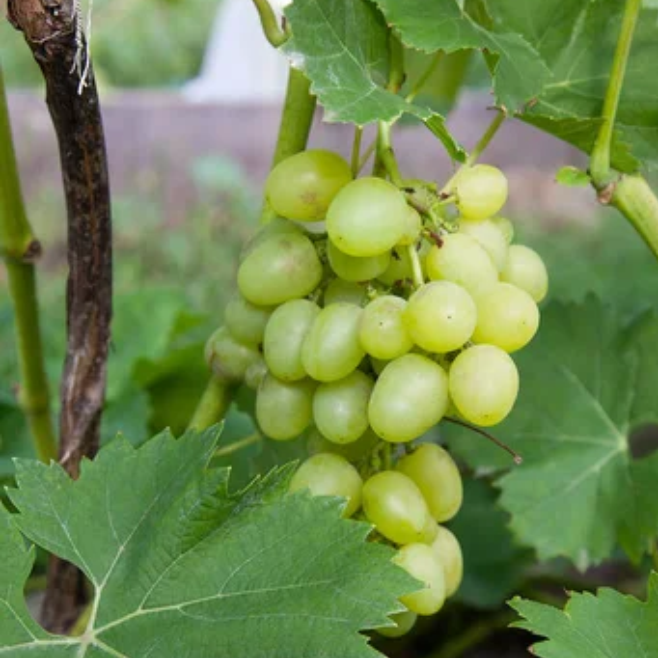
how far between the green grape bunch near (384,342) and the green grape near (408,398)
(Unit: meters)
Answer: 0.020 m
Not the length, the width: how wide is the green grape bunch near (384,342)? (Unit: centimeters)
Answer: 11.5 cm
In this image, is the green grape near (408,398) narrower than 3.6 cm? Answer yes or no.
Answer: yes
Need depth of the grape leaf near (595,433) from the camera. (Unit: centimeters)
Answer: 82.6 cm
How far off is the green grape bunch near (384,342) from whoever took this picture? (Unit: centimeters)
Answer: 58.7 cm
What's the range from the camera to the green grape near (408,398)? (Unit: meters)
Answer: 0.583 m
